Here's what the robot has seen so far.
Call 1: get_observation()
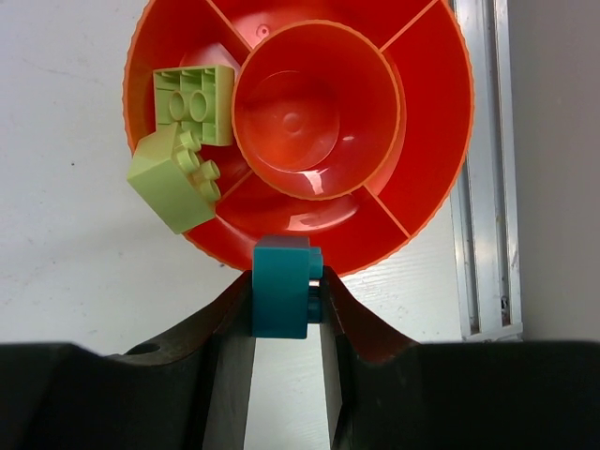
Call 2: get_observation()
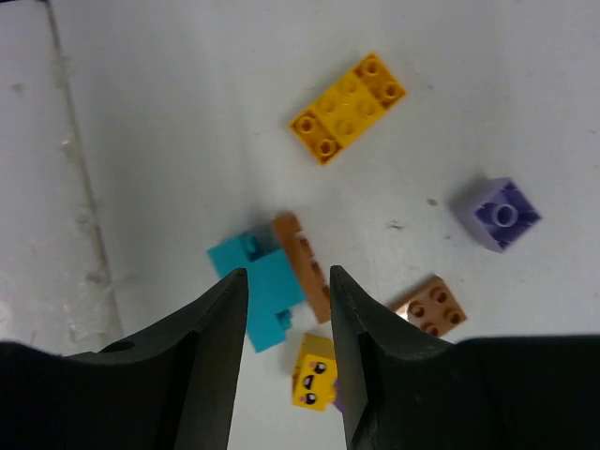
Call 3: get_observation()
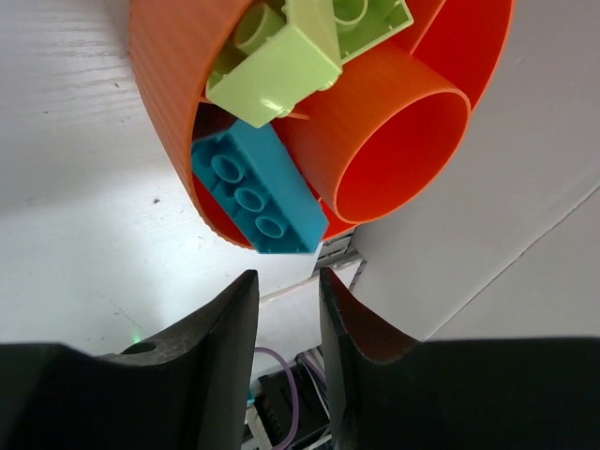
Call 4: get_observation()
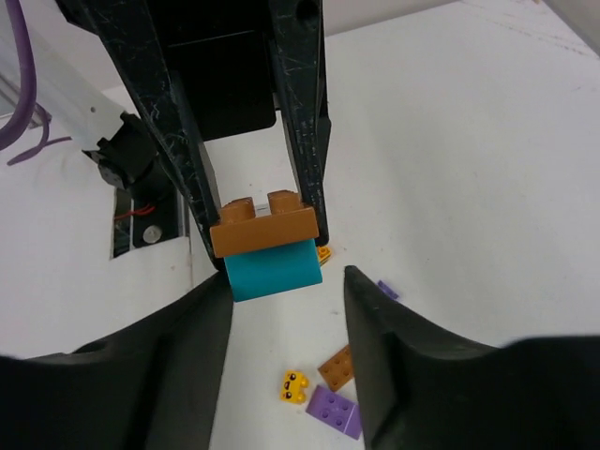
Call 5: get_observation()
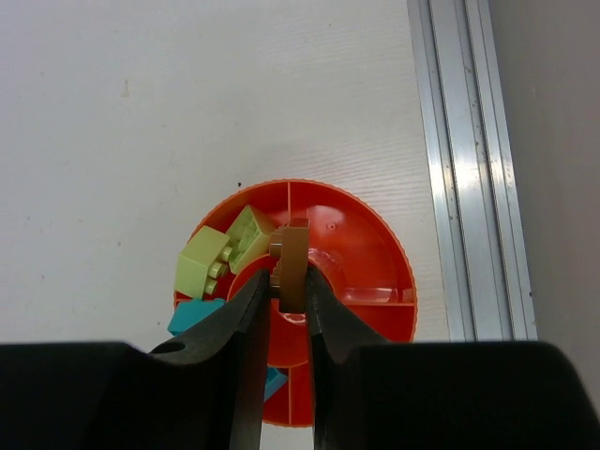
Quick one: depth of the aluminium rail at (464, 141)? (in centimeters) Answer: 31.0cm.
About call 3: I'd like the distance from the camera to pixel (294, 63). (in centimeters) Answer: 9.1cm.
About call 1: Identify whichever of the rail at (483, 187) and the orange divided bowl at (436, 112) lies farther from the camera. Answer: The rail.
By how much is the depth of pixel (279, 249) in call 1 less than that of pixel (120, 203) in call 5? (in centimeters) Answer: 21.9cm.
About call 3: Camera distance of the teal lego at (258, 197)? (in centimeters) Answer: 14.2cm.
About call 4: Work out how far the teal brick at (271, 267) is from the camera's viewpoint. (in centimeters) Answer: 12.4cm.
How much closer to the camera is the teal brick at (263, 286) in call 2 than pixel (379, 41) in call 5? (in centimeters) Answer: 11.5cm.
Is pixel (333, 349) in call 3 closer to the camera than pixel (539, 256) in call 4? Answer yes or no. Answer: Yes.
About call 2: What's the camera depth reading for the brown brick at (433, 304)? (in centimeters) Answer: 22.7cm.
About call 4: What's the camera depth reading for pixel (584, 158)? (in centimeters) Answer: 50.3cm.
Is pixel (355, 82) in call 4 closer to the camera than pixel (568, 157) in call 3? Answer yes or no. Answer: No.
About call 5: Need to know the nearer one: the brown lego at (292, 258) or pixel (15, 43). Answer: The brown lego at (292, 258).
